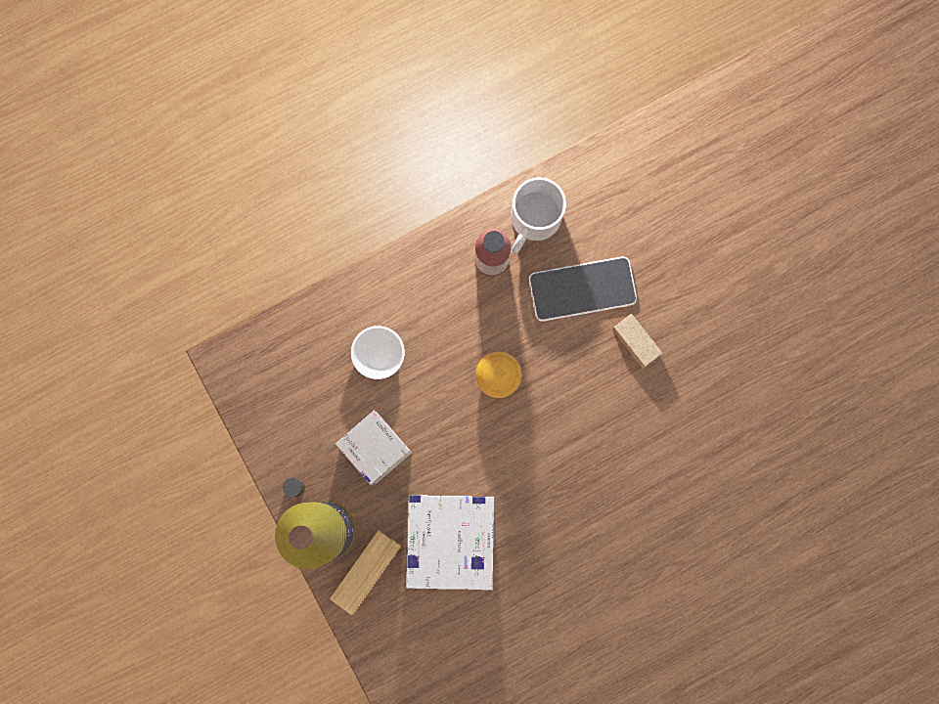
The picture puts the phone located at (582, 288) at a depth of 1.99 meters.
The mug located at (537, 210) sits 2.00 meters from the camera.
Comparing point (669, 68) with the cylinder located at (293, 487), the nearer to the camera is the cylinder located at (293, 487).
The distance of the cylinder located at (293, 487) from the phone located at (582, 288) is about 0.53 meters.
